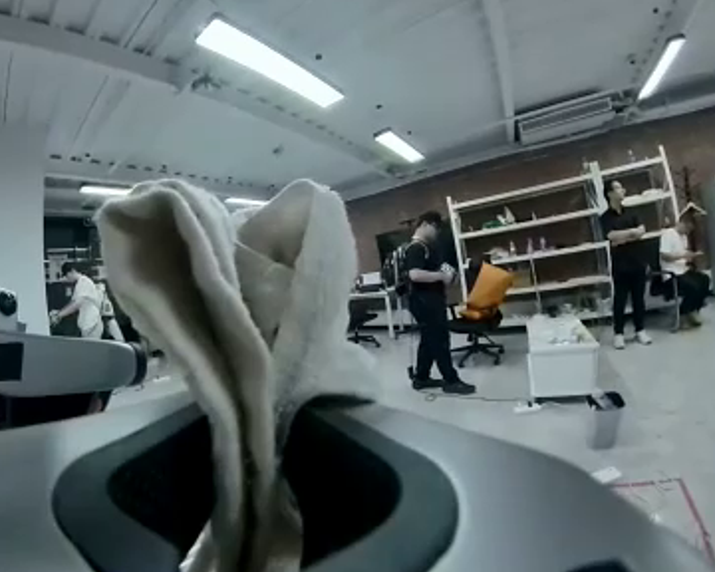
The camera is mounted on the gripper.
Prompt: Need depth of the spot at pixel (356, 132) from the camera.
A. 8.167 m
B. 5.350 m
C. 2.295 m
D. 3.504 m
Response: D

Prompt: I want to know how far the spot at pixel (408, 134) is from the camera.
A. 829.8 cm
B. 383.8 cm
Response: B

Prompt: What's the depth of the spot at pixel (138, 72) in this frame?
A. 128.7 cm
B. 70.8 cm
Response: A

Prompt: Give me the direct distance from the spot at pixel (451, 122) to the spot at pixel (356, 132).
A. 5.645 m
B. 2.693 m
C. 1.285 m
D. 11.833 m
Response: C

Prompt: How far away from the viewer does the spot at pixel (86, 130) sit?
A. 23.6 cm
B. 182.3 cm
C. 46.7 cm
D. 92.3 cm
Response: B

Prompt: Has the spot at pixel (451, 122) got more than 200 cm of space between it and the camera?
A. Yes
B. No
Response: A

